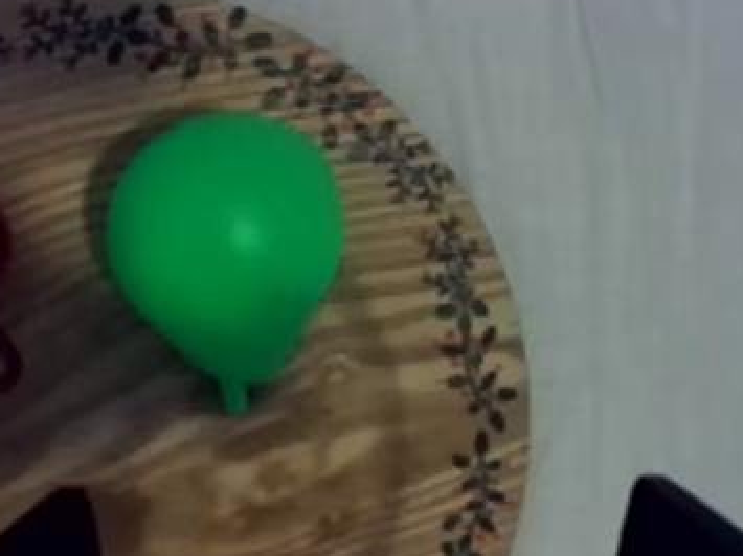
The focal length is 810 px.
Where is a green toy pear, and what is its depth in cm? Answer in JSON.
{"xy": [227, 205], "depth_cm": 20.9}
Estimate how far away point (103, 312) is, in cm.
25.9
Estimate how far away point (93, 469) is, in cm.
26.8
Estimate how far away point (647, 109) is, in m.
0.33
